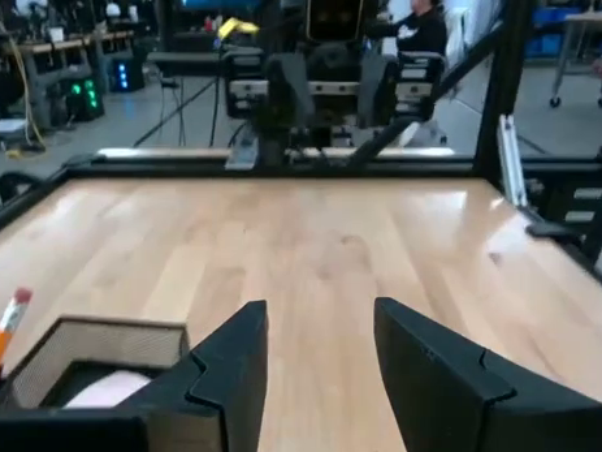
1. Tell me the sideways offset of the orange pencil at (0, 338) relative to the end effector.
Left: 138 millimetres.
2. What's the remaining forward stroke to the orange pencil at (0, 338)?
67 millimetres.
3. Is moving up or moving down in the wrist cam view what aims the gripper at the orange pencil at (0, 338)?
Down.
